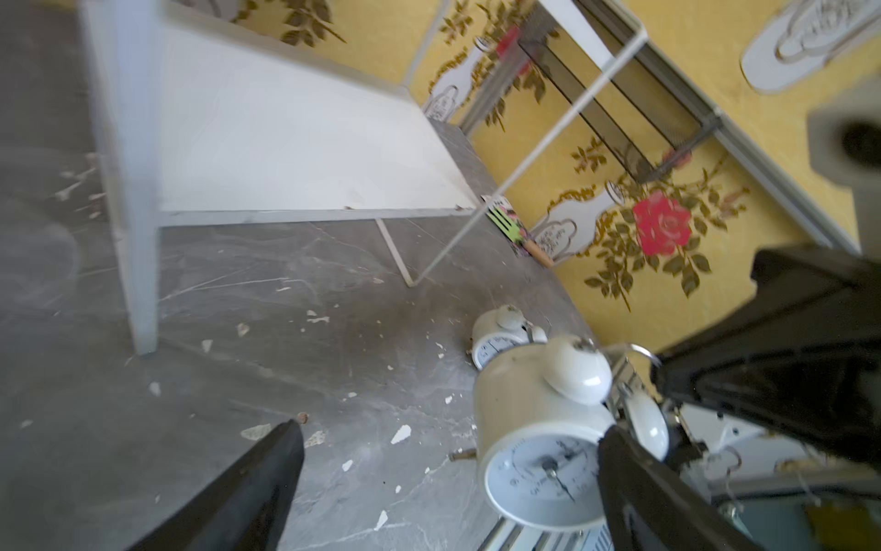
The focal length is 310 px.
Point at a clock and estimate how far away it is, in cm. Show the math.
Position in the image: (503, 329)
Opposite edges: (472, 346), (528, 321)
Span in pixels = √((528 - 472)² + (346 - 321)²) = 61 px
Physical span ≈ 7.8 cm
Distance from the camera = focal length × physical span / span in pixels = 310 × 7.8 / 61 = 39.6 cm
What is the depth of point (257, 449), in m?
0.078
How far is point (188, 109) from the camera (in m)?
0.192
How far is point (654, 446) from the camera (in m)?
0.143
